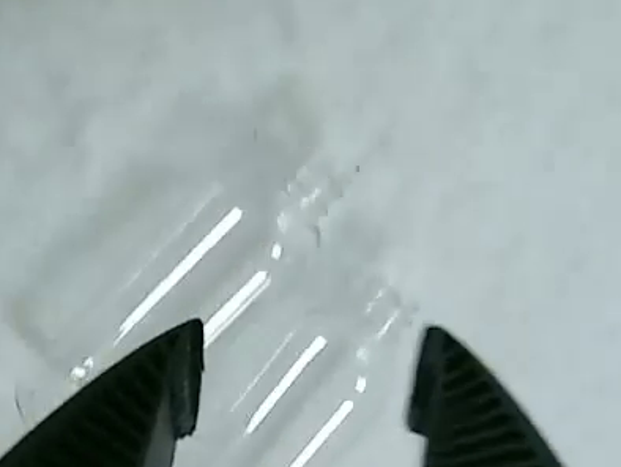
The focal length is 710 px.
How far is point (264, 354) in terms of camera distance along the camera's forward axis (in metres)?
0.239

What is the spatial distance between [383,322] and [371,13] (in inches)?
3.95

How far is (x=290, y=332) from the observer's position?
23.9 cm

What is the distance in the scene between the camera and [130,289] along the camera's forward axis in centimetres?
22.2

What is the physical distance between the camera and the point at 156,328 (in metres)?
0.228

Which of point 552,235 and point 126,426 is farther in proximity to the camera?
point 552,235

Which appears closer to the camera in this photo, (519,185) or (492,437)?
(492,437)

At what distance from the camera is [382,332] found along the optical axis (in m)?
0.246

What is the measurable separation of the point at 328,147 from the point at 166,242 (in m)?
0.058

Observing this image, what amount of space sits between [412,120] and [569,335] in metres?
0.102

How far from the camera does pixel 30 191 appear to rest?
0.207 m

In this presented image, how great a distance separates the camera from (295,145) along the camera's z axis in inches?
8.59

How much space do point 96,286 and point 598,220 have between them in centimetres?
16.8

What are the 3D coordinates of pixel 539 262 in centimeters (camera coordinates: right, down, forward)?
(7.9, 1.0, 25.0)

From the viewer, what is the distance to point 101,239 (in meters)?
0.216

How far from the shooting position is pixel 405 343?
25.0cm

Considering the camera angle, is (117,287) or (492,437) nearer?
(492,437)

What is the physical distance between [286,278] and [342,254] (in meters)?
0.020

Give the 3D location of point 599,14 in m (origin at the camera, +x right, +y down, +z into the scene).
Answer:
(0.087, -0.066, 0.225)

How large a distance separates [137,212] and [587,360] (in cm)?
17.2

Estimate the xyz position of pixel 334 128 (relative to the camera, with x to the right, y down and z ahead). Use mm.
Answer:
(7, -32, 219)
